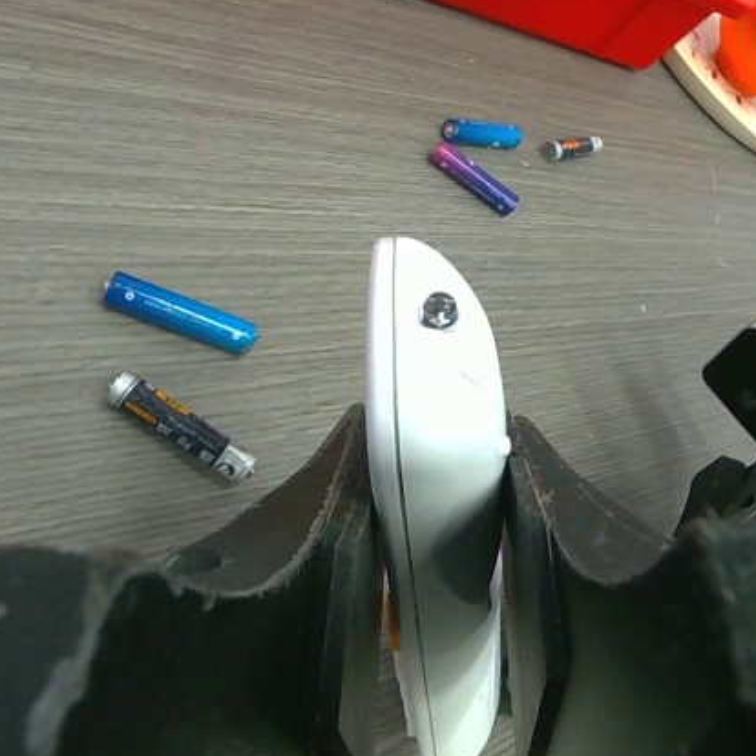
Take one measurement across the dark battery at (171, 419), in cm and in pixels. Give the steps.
Real span ≈ 4.2 cm
Edge pixels: (113, 382), (250, 470)
Span in pixels = sqrt((250 - 113)^2 + (470 - 382)^2) = 163 px
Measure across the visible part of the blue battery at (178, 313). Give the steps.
Real span ≈ 4.3 cm
Edge pixels: (103, 285), (255, 342)
Span in pixels = sqrt((255 - 103)^2 + (342 - 285)^2) = 162 px
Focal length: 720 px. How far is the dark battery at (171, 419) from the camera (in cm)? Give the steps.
Depth = focal length * real span / span in pixels = 720 * 4.2 / 163 = 18.6 cm
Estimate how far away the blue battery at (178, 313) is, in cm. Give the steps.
Depth = focal length * real span / span in pixels = 720 * 4.3 / 162 = 19.1 cm
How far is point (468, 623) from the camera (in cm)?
11.7
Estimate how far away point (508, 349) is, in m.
0.283
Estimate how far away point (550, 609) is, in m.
0.072
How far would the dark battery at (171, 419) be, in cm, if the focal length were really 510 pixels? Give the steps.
Depth = focal length * real span / span in pixels = 510 * 4.2 / 163 = 13.1 cm
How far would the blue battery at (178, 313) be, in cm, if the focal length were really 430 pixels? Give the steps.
Depth = focal length * real span / span in pixels = 430 * 4.3 / 162 = 11.4 cm
